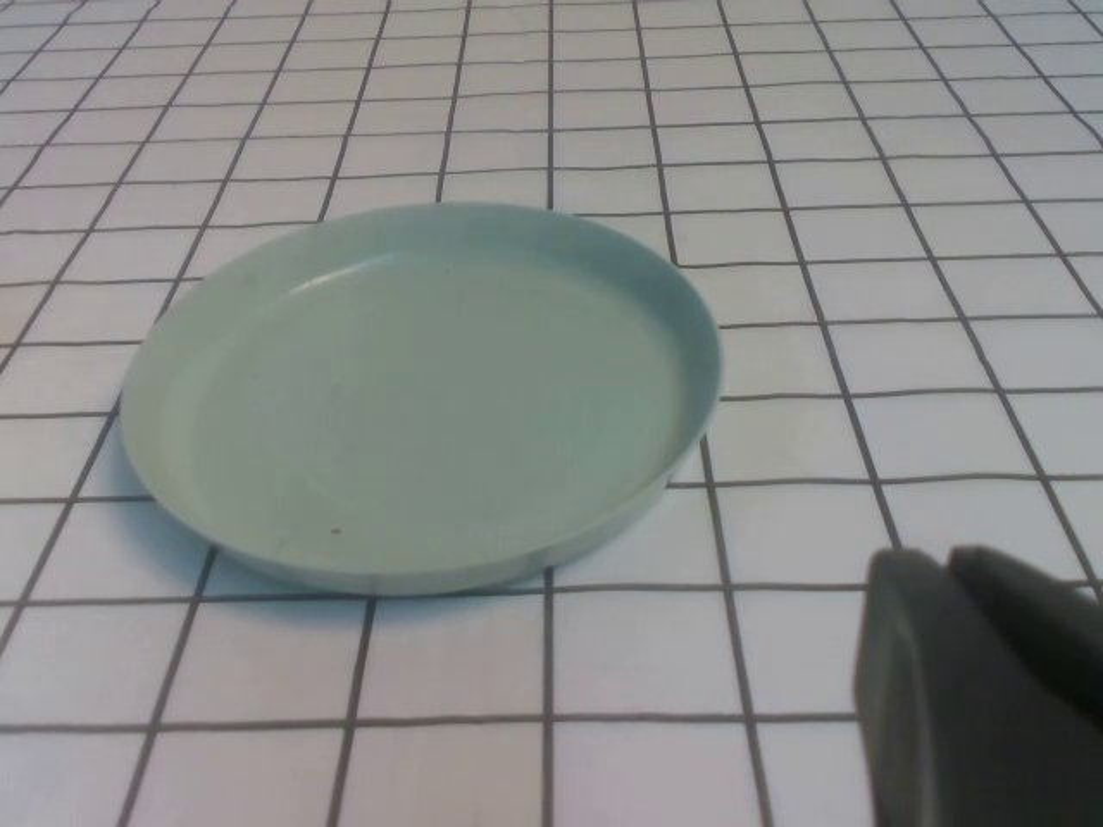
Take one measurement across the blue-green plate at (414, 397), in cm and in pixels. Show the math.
Actual size: about 18.7 cm
Opposite edges: (124, 434), (721, 364)
Apparent size = sqrt((721 - 124)^2 + (434 - 364)^2) = 601 px
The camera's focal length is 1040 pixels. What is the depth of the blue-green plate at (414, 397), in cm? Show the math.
Distance = focal length * actual size / apparent size = 1040 * 18.7 / 601 = 32.4 cm
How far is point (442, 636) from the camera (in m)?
0.280
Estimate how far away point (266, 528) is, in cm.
30.7
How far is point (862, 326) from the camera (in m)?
0.379
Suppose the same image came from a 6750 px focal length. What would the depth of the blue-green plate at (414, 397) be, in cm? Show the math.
Distance = focal length * actual size / apparent size = 6750 * 18.7 / 601 = 210.0 cm
